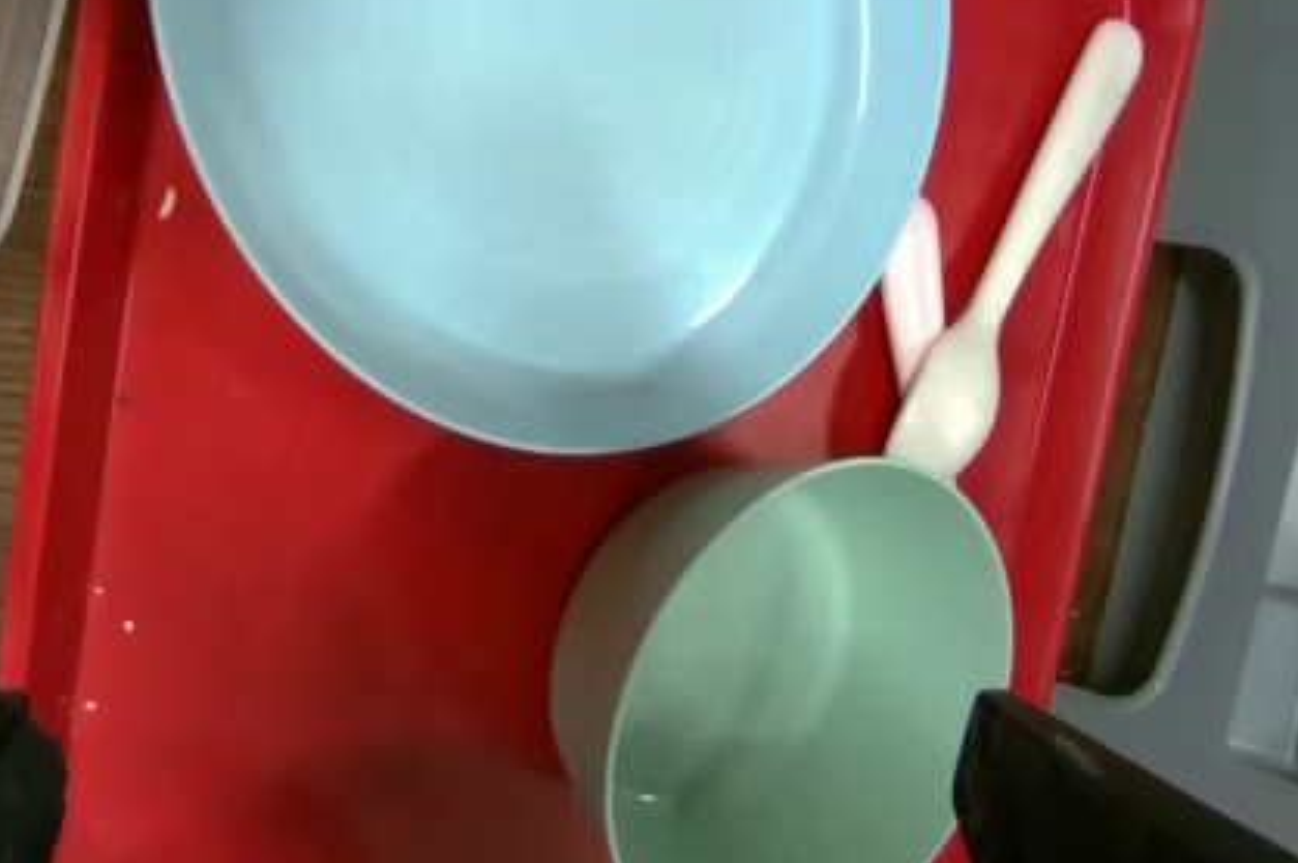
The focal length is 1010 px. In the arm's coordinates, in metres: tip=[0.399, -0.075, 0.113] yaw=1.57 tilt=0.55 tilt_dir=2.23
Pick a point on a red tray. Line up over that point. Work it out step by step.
Red tray: pixel (299, 560)
Spot straight below the gripper: (244, 480)
Offset right in the picture ≈ 0.011 m
Offset up in the picture ≈ -0.019 m
Picture right, in the arm's axes = (cos(yaw), sin(yaw)) = (cos(1.57), sin(1.57)) = (0.001, 1.000)
Picture up, in the arm's axes = (-sin(yaw), cos(yaw)) = (-1.000, 0.001)
Move = offset right × picture right + offset up × picture up = 0.011 × (0.001, 1.000) + (-0.019) × (-1.000, 0.001) = (0.019, 0.011) m
New position = tip + move = (0.399, -0.075) + (0.019, 0.011) = (0.418, -0.064) m
Distance to move = √(0.019² + 0.011²) = 0.022 m
Lined up before moving (within 0.02 m)? 0.022 ≥ 0.02, so no
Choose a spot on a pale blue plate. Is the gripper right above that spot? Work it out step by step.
Pale blue plate: pixel (554, 48)
Spot straight below the gripper: (244, 480)
Offset right in the picture ≈ 0.067 m
Offset up in the picture ≈ 0.090 m
Picture right, in the arm's axes = (cos(yaw), sin(yaw)) = (cos(1.57), sin(1.57)) = (0.001, 1.000)
Picture up, in the arm's axes = (-sin(yaw), cos(yaw)) = (-1.000, 0.001)
Move = offset right × picture right + offset up × picture up = 0.067 × (0.001, 1.000) + 0.090 × (-1.000, 0.001) = (-0.090, 0.067) m
New position = tip + move = (0.399, -0.075) + (-0.090, 0.067) = (0.309, -0.008) m
Distance to move = √((-0.090)² + 0.067²) = 0.112 m
Lined up (within 0.02 m)? 0.112 ≥ 0.02, so no
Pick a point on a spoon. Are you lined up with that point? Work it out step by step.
Spoon: pixel (948, 414)
Spot straight below the gripper: (244, 480)
Offset right in the picture ≈ 0.185 m
Offset up in the picture ≈ 0.004 m
Picture right, in the arm's axes = (cos(yaw), sin(yaw)) = (cos(1.57), sin(1.57)) = (0.001, 1.000)
Picture up, in the arm's axes = (-sin(yaw), cos(yaw)) = (-1.000, 0.001)
Move = offset right × picture right + offset up × picture up = 0.185 × (0.001, 1.000) + 0.004 × (-1.000, 0.001) = (-0.004, 0.185) m
New position = tip + move = (0.399, -0.075) + (-0.004, 0.185) = (0.395, 0.110) m
Distance to move = √((-0.004)² + 0.185²) = 0.185 m
Lined up (within 0.02 m)? 0.185 ≥ 0.02, so no
